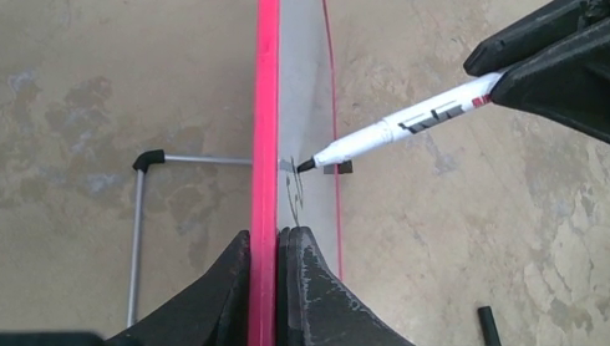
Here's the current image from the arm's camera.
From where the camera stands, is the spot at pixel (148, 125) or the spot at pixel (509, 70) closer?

spot at pixel (509, 70)

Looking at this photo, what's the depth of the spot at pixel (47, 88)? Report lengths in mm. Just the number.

407

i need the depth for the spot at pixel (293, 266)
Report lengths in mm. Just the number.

113

